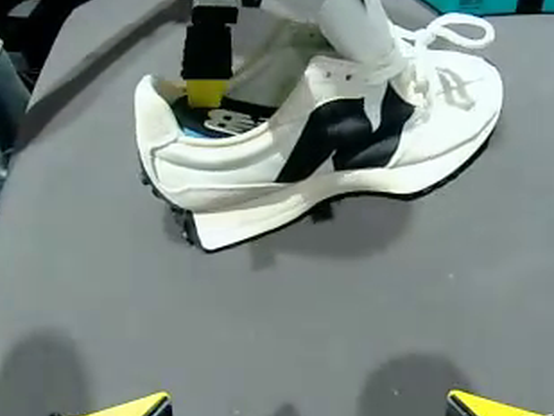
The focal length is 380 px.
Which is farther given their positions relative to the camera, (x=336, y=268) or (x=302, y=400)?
(x=336, y=268)

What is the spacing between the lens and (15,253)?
32.9cm

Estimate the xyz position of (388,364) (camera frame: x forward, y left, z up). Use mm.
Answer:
(208, -67, -94)

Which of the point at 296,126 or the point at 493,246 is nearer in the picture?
the point at 296,126

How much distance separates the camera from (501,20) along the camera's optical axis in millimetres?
417

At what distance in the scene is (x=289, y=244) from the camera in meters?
0.271

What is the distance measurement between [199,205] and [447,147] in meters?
0.179

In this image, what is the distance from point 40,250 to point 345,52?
1.054 ft

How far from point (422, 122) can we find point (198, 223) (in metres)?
0.172

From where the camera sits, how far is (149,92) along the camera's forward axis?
0.686 feet

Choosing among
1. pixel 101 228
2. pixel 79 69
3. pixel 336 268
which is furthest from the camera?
pixel 79 69

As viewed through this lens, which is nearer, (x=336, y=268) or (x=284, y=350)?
(x=284, y=350)

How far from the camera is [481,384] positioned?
187 mm

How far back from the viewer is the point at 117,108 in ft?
1.403

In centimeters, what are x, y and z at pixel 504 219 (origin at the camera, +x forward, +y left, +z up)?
(24.9, -16.9, -0.4)

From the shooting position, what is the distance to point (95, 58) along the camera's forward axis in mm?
543

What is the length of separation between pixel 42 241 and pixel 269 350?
0.260m

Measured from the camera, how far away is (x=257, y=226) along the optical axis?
0.272m

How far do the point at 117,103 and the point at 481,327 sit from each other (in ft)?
1.480

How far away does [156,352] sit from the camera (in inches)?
9.51

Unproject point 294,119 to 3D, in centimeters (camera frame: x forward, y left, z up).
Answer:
(21.5, -1.0, 5.1)

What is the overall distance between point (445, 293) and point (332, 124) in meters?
0.130

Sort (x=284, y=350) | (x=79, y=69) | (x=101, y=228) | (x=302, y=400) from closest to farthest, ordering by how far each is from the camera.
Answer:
(x=302, y=400), (x=284, y=350), (x=101, y=228), (x=79, y=69)
